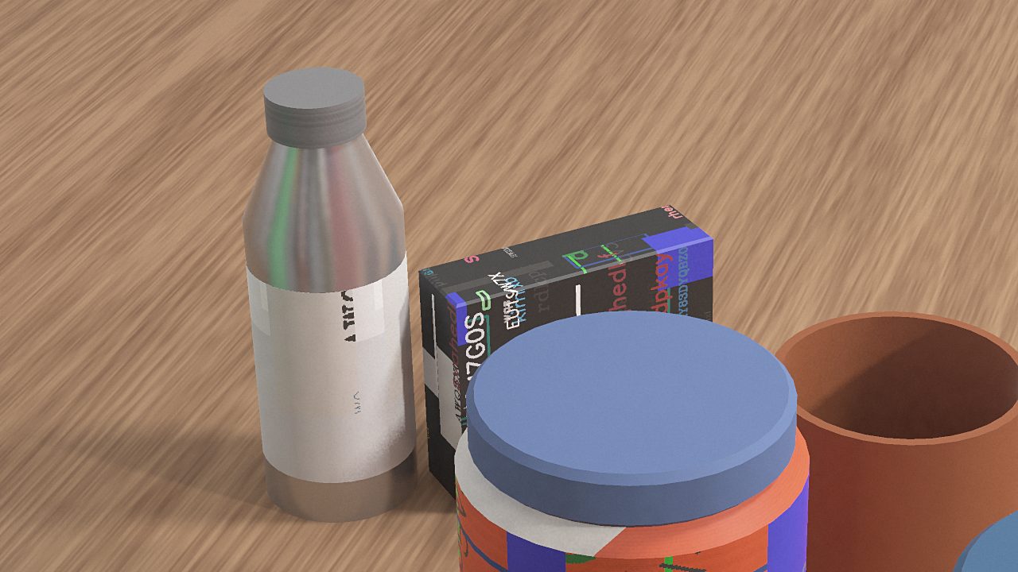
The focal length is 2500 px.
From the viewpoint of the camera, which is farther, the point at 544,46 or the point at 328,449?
the point at 544,46

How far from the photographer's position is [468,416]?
1.993 ft

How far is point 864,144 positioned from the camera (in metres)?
1.018

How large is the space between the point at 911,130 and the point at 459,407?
0.328 metres

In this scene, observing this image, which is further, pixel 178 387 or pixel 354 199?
pixel 178 387

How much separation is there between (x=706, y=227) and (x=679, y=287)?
16.9cm

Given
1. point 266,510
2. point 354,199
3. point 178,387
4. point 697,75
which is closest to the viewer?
point 354,199

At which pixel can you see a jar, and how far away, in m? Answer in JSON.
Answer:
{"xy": [631, 451], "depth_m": 0.587}

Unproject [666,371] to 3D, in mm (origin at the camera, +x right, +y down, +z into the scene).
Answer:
(39, 21, 619)

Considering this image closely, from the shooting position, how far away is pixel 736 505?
0.591 m

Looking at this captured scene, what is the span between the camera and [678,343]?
0.631m

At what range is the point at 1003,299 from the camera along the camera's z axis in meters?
0.903

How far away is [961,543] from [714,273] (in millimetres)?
249

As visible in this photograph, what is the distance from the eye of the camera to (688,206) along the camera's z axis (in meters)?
0.974

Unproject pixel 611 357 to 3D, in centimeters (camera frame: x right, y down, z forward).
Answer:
(2.6, 1.8, 62.6)

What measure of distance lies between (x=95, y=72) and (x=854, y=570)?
1.713 feet

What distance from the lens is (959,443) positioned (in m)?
0.677

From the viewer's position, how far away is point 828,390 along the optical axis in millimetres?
744
